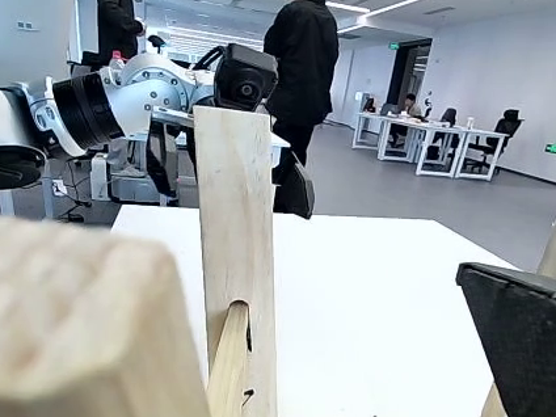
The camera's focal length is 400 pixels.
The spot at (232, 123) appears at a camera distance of 19.4 centimeters.
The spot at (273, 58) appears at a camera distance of 31.1 centimeters.
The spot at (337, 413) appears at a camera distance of 32.6 centimeters.
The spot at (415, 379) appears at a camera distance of 38.3 centimeters.
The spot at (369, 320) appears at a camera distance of 48.3 centimeters.
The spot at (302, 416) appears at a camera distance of 31.8 centimeters.
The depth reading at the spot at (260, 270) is 17.9 centimeters.
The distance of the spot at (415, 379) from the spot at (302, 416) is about 13.1 centimeters.
